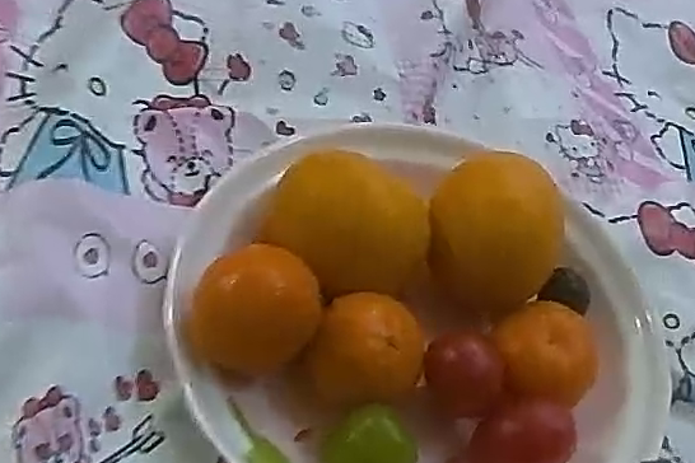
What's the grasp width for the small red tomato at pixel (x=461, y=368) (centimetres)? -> 2.9
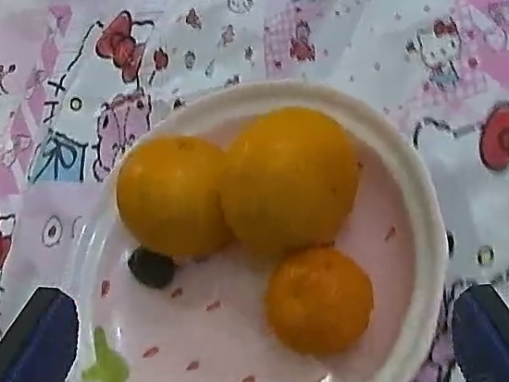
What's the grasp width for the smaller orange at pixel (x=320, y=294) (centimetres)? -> 4.4
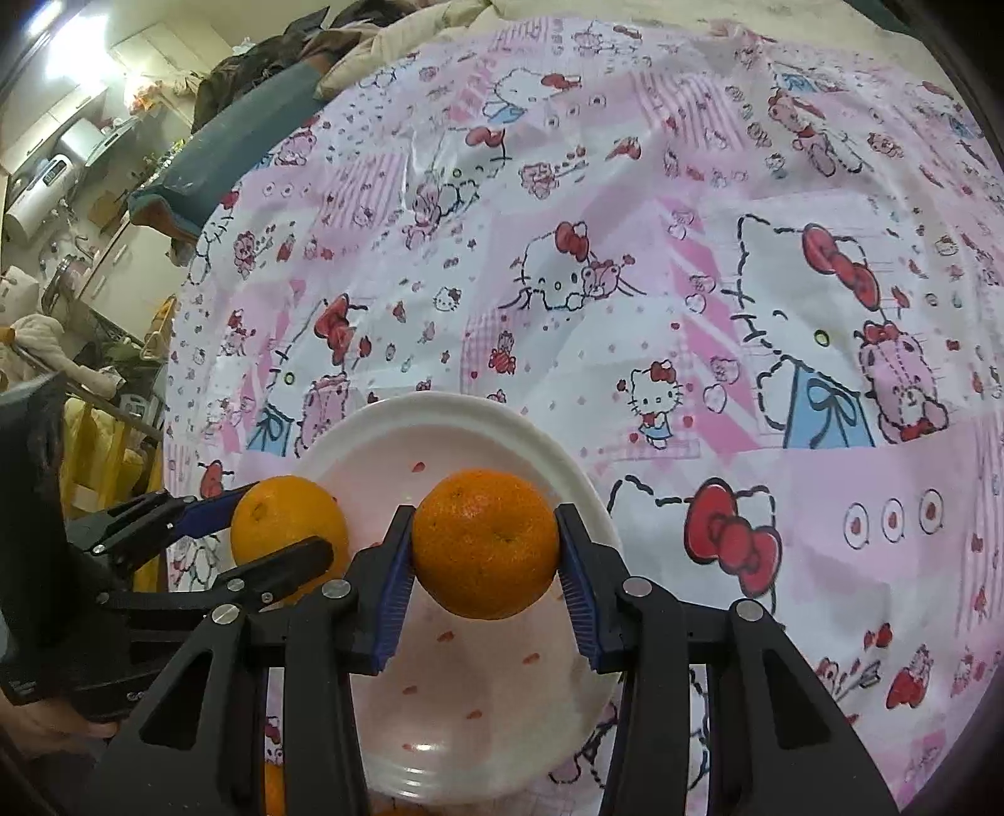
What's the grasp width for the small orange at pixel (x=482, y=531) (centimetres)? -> 3.8
